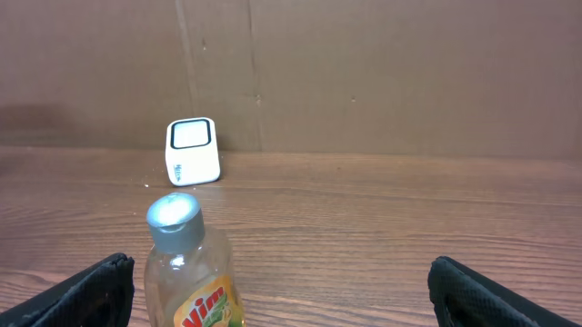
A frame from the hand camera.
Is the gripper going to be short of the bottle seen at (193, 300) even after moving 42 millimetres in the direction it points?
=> Yes
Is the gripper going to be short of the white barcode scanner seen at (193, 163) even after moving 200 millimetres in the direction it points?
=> Yes
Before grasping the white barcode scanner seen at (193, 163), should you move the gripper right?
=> No
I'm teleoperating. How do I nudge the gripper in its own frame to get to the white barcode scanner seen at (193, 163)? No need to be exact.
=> 7 inches to the left / 6 inches down / 15 inches forward
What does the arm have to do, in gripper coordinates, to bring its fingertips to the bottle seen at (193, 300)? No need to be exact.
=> 2 inches to the left / 3 inches down / 2 inches forward
